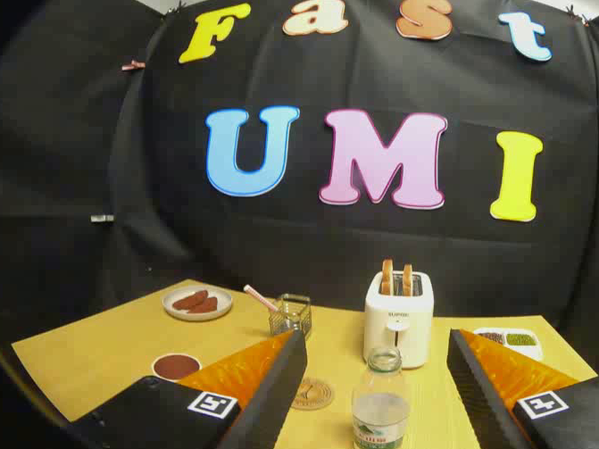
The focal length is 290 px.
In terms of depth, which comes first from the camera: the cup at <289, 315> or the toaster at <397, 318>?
The toaster is closest.
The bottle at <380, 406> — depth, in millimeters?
204mm or so.
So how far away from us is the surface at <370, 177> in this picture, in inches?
The depth is 30.2in.
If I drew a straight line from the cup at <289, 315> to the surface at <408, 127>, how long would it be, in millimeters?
Estimated: 622mm.
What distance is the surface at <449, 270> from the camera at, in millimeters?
The camera is 725mm from the surface at <449, 270>.
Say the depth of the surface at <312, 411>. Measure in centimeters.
35.1cm, roughly.
